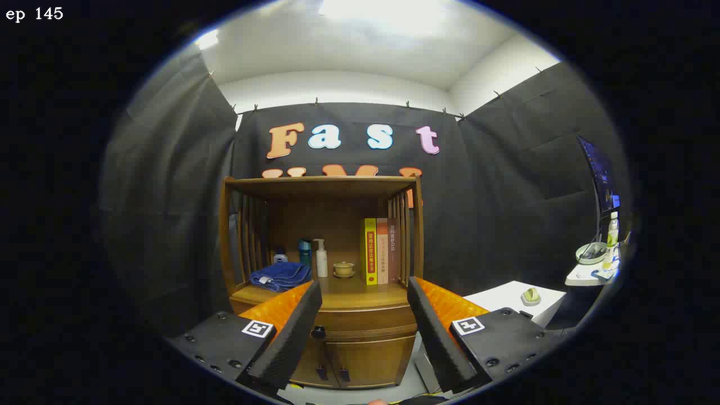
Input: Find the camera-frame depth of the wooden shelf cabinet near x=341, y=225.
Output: 84.6 cm
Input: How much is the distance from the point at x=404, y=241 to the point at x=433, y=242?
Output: 72.9 cm
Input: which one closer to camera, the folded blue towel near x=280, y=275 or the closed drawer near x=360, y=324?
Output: the closed drawer
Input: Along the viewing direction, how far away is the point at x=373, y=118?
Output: 141.8 cm
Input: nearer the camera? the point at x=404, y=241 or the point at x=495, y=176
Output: the point at x=404, y=241
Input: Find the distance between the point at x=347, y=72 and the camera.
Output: 168.5 cm
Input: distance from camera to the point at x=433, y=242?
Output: 124.2 cm
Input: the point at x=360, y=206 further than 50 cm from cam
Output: yes
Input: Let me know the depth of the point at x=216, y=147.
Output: 93.3 cm
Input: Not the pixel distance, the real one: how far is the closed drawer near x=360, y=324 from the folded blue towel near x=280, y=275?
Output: 34.5 cm
